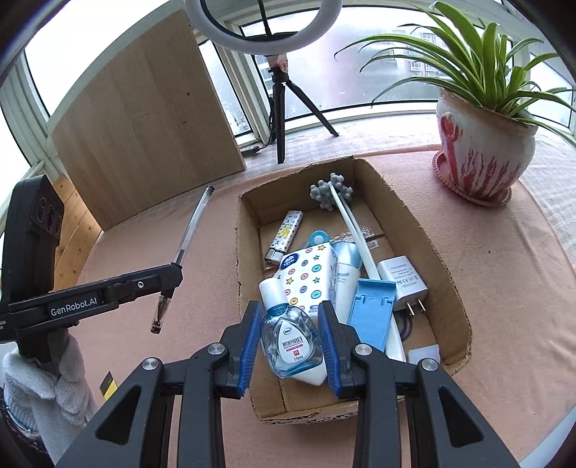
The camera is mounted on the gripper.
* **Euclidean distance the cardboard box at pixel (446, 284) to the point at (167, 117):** 52.5 cm
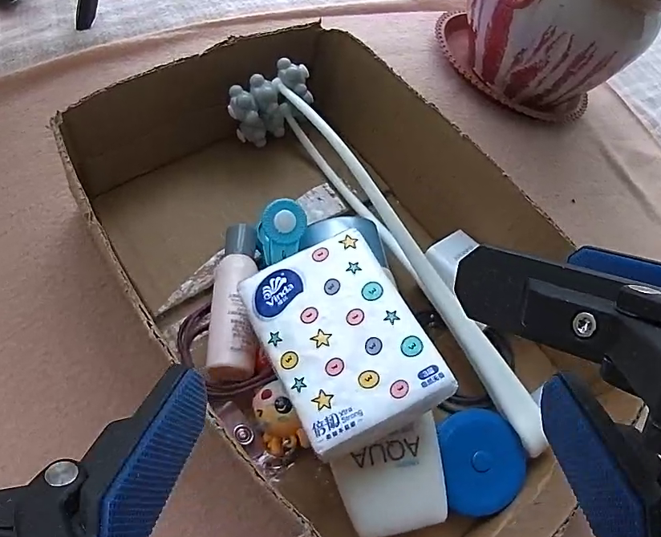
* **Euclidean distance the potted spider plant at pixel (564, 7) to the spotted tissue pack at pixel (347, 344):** 25.7 cm
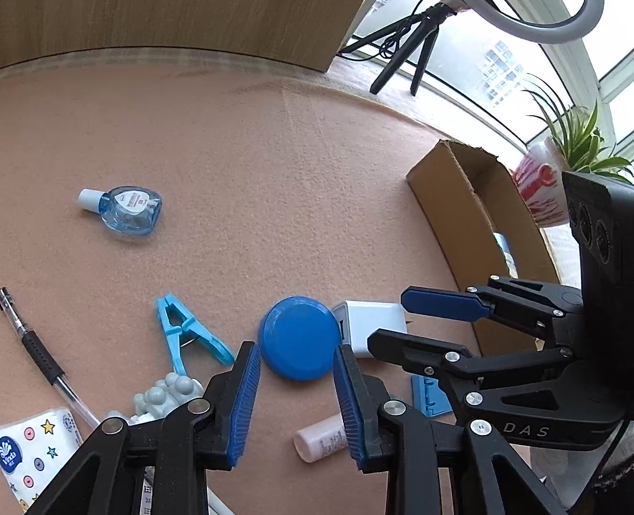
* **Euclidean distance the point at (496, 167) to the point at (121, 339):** 45.2 cm
